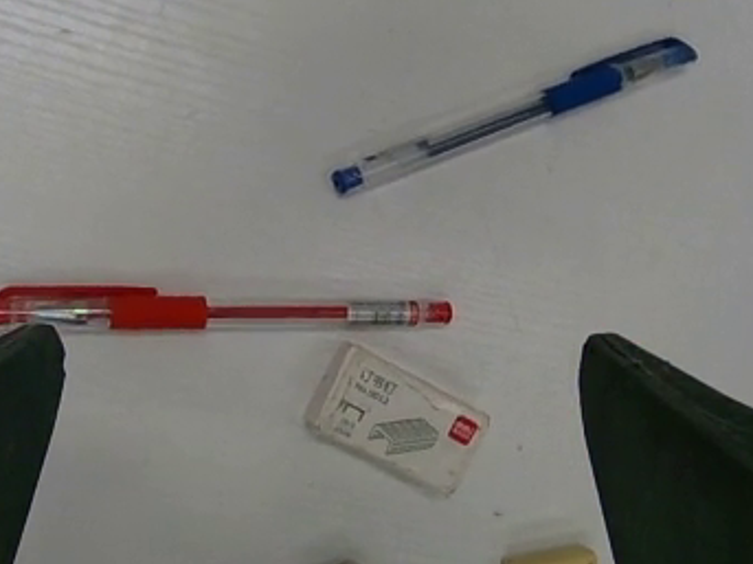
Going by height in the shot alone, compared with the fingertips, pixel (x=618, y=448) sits lower.
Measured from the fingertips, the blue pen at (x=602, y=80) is 20.2 centimeters away.
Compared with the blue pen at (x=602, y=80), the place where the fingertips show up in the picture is lower.
